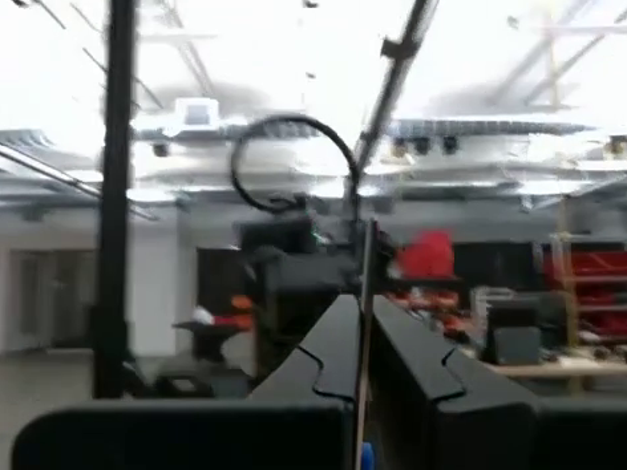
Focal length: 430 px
<question>Say how much deeper point (162,43) sits than point (415,264). Give it in m. Answer in JSON.</question>
<answer>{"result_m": 0.87}</answer>
<question>How much distance separates the camera from point (3,444)? Give it in m. Answer in JSON.</question>
<answer>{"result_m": 2.87}</answer>
<question>Checking: how far is point (590,306) from my camera right now? Give it in m. Answer in JSON.</question>
<answer>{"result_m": 4.09}</answer>
<question>What's the distance to point (501,341) from the camera position? Give it in m. Answer in JSON.</question>
<answer>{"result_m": 2.09}</answer>
